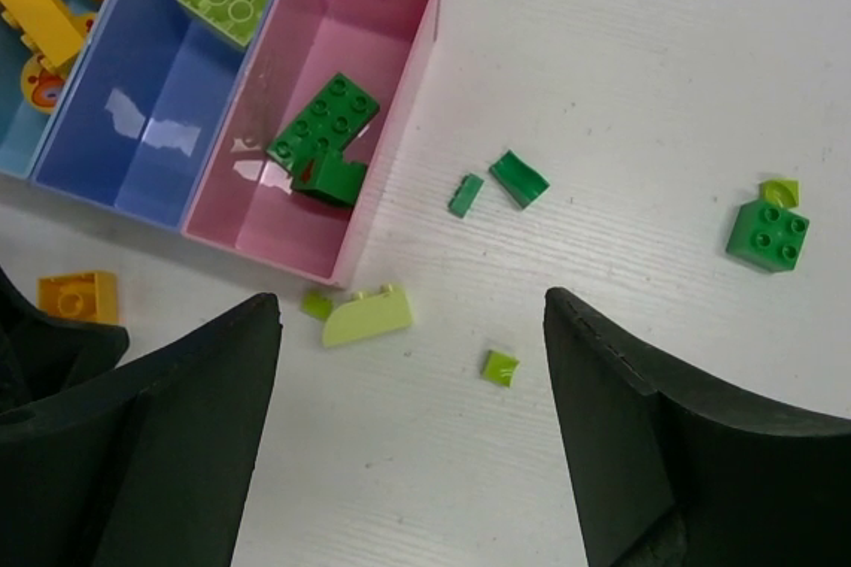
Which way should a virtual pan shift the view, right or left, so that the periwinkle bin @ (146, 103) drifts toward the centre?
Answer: left
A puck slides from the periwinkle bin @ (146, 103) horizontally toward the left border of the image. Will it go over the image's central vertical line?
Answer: no
